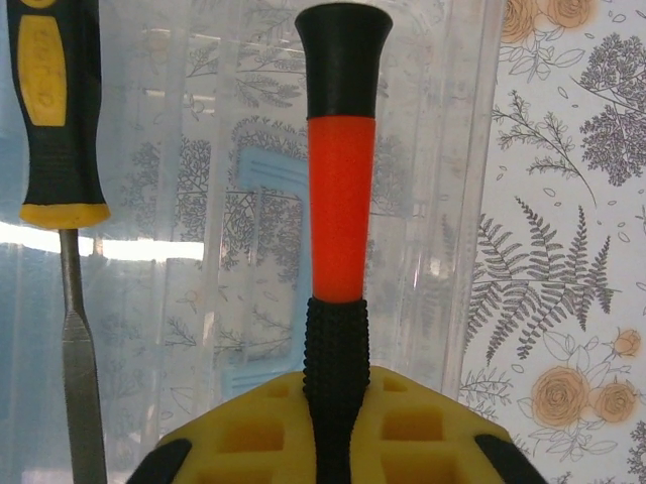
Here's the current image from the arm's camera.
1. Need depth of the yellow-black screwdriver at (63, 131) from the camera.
About 8.6cm from the camera.
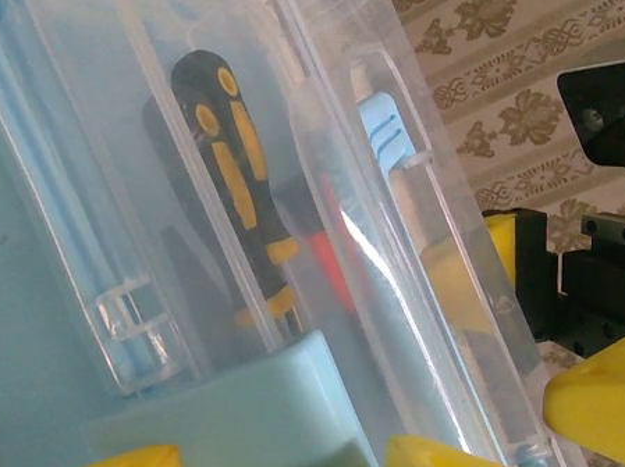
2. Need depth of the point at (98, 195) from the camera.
About 11.4cm from the camera.
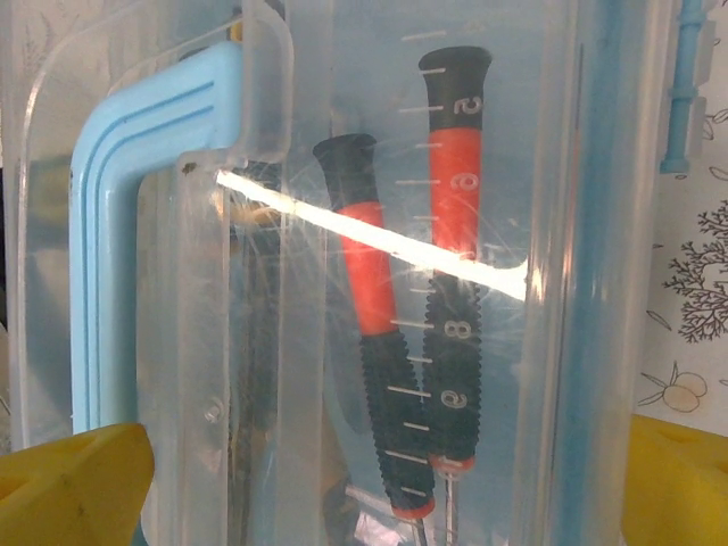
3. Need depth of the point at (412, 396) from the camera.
About 11.7cm from the camera.
